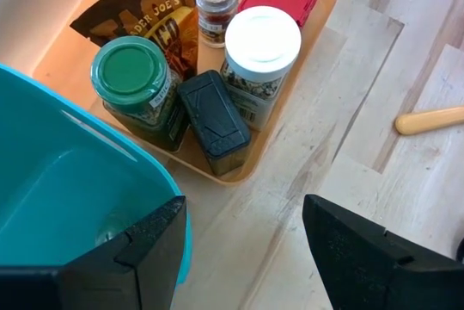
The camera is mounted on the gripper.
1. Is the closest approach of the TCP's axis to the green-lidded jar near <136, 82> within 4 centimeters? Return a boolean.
false
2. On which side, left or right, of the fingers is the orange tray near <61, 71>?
Left.
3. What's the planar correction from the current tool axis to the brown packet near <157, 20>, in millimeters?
It's 53 millimeters to the left and 79 millimeters up.
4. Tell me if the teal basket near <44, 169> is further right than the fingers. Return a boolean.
false
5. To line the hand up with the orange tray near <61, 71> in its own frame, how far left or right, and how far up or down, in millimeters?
In the tool frame, pointing the fingers straight at the orange tray near <61, 71> calls for a shift of 171 millimeters to the left and 41 millimeters up.
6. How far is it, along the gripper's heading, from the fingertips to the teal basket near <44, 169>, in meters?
Approx. 0.140 meters.
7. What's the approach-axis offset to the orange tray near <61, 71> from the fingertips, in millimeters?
Roughly 195 millimeters ahead of the tips.
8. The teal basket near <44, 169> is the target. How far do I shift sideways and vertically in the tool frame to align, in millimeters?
The alignment correction needed for the teal basket near <44, 169> in the gripper frame is 174 millimeters to the left and 42 millimeters down.
